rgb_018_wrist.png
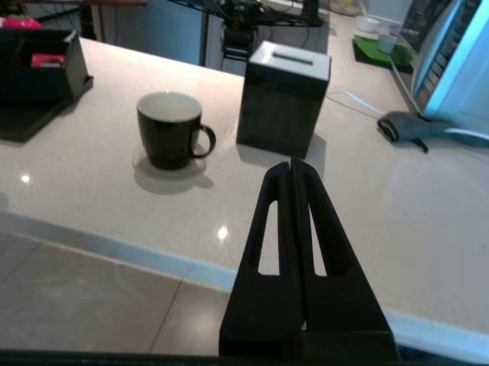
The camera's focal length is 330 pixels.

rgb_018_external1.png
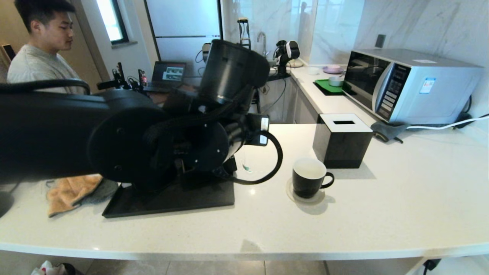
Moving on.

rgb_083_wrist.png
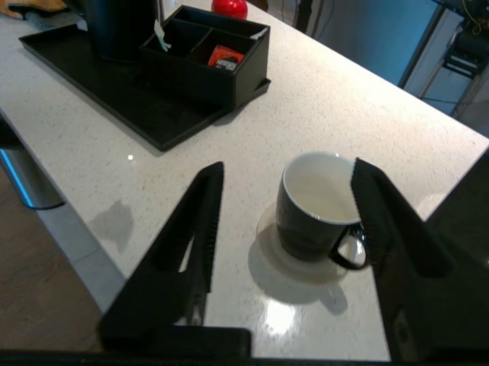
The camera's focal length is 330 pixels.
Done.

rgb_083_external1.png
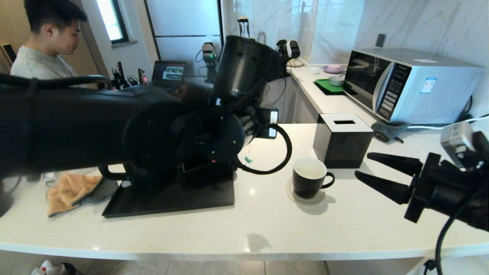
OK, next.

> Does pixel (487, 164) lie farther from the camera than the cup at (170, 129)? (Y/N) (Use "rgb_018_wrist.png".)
Y
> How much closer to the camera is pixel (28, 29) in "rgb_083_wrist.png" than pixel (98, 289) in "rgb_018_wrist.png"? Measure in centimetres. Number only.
68.6
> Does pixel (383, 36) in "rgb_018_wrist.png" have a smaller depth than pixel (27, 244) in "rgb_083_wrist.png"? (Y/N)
Y
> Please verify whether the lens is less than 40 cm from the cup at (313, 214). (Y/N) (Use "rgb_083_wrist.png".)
Y
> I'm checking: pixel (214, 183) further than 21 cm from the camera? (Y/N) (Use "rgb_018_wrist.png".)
Y
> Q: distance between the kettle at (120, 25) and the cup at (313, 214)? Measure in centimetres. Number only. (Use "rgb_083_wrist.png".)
44.8
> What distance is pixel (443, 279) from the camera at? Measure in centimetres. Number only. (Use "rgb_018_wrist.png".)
40.4
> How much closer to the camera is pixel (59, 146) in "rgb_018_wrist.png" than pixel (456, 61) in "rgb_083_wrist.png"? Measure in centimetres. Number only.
63.6
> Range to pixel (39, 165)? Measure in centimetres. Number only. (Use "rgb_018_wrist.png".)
47.3
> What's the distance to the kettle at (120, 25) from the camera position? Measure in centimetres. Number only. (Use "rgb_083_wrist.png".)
52.9
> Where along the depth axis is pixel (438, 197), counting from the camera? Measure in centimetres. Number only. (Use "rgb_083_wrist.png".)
43.3
